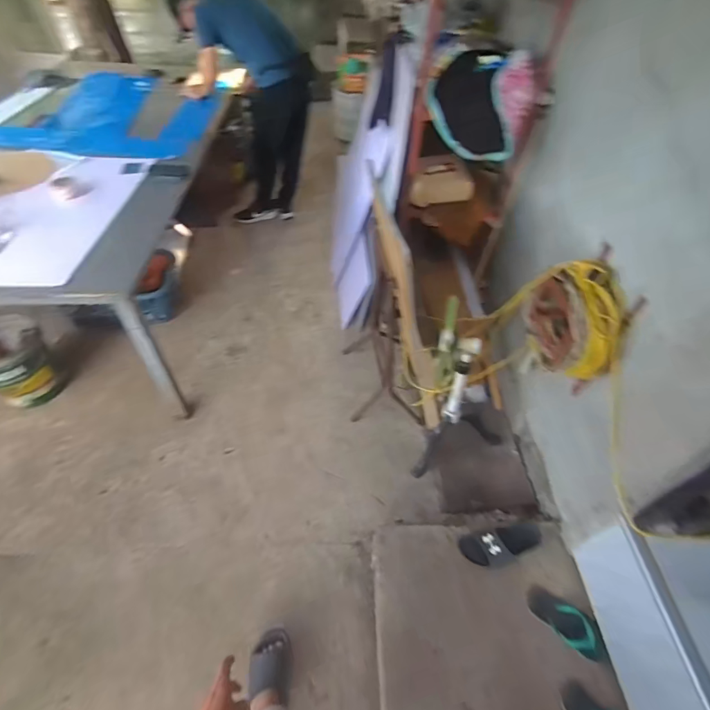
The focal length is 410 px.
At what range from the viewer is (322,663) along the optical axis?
1.33 m

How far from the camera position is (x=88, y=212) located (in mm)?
1669

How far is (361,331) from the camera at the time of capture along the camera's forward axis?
6.791 feet

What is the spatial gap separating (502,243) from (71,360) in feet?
7.02

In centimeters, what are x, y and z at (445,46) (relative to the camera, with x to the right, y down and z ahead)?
(36.0, -121.2, 156.5)

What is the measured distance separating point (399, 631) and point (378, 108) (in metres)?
2.21

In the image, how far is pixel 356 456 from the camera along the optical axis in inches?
67.55

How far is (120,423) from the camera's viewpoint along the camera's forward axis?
2.29 meters

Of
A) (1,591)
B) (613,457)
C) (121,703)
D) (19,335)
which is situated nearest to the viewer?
(613,457)

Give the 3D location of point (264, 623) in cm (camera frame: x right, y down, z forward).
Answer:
(-28.7, 86.1, 135.4)

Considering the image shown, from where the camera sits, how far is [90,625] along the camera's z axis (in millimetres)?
1390

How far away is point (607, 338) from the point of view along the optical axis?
1064 millimetres

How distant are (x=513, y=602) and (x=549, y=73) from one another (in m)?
1.74

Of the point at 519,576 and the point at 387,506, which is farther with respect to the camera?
the point at 387,506

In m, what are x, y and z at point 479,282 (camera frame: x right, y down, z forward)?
(0.542, -0.313, 1.743)

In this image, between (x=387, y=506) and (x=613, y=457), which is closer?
(x=613, y=457)

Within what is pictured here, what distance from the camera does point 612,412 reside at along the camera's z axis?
44.13 inches

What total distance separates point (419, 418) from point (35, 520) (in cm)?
154.1

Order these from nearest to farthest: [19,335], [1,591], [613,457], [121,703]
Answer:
[613,457]
[121,703]
[1,591]
[19,335]

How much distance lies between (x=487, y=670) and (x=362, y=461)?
78.1 cm

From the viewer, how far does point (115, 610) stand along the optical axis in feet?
4.60

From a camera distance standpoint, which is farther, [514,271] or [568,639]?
[514,271]

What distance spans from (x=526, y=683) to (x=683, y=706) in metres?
0.36
